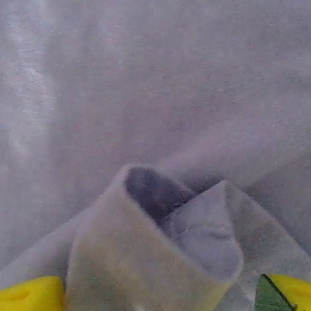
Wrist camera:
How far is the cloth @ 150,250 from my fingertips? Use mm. 16 mm
